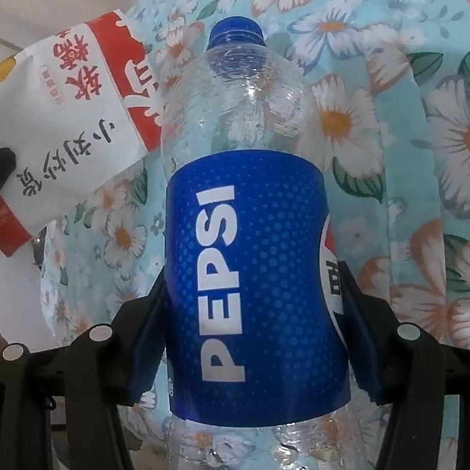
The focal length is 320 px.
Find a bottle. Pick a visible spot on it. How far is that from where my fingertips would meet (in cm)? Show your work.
Where the fingertips would meet: pixel (256, 282), depth ≈ 12.9 cm
Bottle: pixel (265, 441), depth ≈ 6.9 cm
Ahead = object depth - fingertip depth = 6.9 - 12.9 = -6.0 cm
Right of the fingertips ≈ 0.2 cm
Down from the fingertips ≈ 3.1 cm
Total distance = √(ahead² + right² + down²) = √((-6.0)² + 0.2² + 3.1²) = 6.8 cm
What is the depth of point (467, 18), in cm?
14.6
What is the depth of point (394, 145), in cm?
15.1
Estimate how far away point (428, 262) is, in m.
0.13
